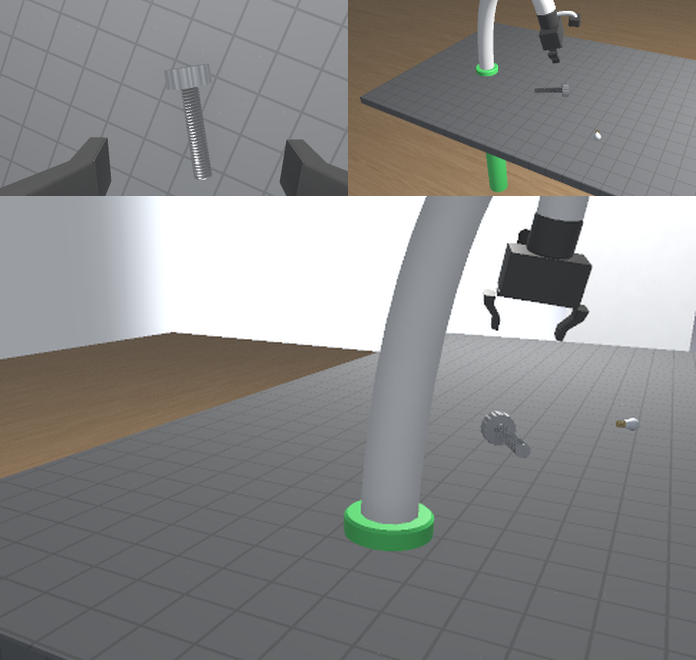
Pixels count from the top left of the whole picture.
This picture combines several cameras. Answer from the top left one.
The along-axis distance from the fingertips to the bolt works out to 13 centimetres.
